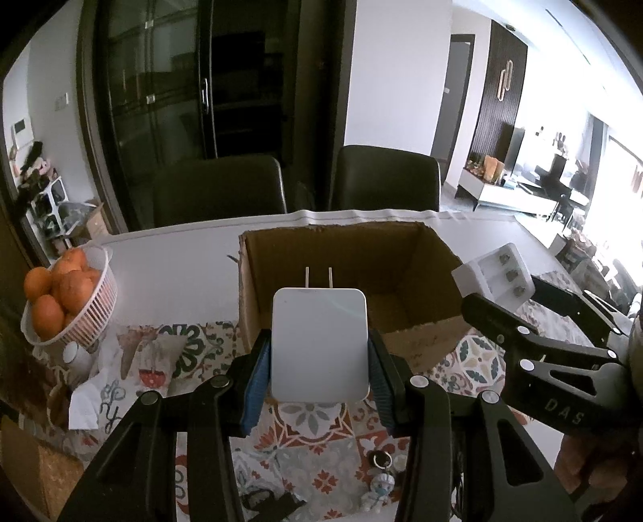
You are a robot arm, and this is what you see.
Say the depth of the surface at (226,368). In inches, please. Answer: 11.7
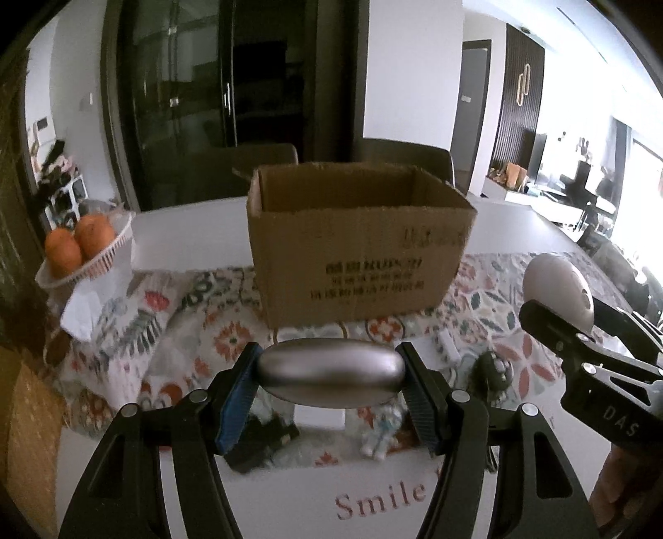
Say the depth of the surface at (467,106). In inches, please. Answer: 99.2
